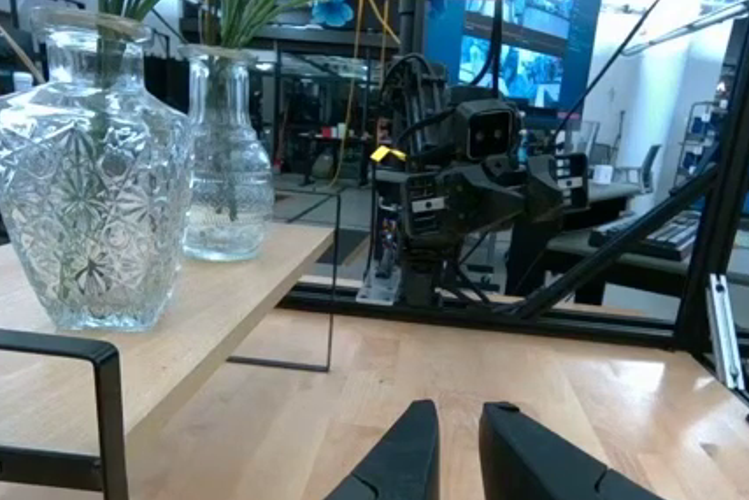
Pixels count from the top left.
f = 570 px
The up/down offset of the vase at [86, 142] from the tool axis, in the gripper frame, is 45 mm up.
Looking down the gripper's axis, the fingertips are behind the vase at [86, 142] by 125 mm.
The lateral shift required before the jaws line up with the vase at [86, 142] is 129 mm to the left.
